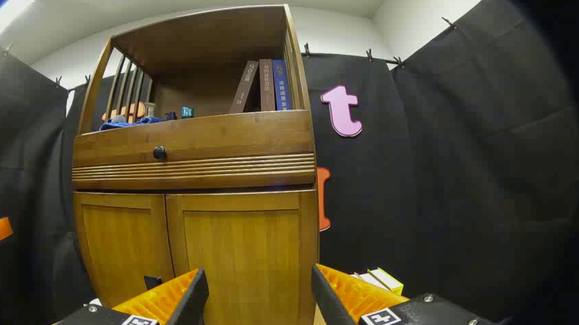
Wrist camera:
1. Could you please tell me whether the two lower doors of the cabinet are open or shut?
The two lower doors are shut.
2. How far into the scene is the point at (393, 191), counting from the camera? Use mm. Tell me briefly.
Estimated at 962 mm.
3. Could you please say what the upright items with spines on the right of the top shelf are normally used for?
They look like books, which are normally used for reading.
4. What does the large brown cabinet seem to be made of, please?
Wood
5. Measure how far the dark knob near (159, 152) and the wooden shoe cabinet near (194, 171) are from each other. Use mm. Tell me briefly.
It comes to 78 mm.
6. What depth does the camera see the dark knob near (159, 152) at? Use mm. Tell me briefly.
Estimated at 344 mm.
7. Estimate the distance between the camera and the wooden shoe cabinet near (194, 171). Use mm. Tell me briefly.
Depth: 362 mm.
